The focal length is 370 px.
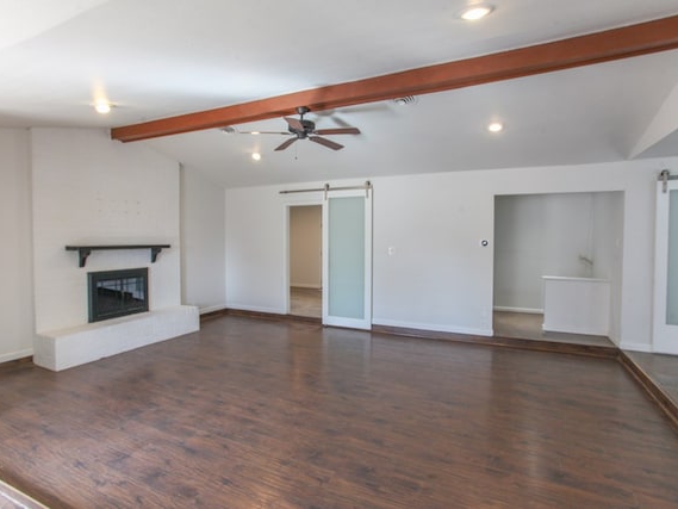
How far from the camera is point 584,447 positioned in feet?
8.76

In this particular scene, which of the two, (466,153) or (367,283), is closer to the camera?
(466,153)

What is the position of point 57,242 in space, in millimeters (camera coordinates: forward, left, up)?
(4572, 3491, 149)

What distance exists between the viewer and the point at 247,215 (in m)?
7.16

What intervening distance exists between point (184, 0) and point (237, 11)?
275 mm

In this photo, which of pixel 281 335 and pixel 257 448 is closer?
pixel 257 448

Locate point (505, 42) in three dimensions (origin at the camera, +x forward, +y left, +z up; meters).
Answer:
(2.53, -1.14, 1.45)

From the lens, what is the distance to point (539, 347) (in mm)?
4998

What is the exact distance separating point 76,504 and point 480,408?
3.00 meters

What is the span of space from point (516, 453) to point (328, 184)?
4718 mm

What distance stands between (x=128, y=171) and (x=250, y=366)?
11.1 feet

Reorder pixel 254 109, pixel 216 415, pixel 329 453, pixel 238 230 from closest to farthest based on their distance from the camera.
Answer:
pixel 329 453 → pixel 216 415 → pixel 254 109 → pixel 238 230

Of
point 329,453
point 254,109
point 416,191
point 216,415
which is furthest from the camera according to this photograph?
point 416,191

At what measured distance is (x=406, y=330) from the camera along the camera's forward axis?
5.77 meters

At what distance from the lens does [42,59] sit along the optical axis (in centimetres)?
250

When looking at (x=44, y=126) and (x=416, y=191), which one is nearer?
(x=44, y=126)

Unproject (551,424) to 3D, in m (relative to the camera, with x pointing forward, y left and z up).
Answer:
(3.00, -1.71, -1.38)

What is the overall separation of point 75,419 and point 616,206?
6.57m

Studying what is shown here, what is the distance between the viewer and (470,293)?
541 cm

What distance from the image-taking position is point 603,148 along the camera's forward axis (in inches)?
170

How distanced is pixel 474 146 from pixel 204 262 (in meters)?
5.04

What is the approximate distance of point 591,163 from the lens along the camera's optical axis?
15.5ft

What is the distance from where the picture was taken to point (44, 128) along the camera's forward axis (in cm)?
442
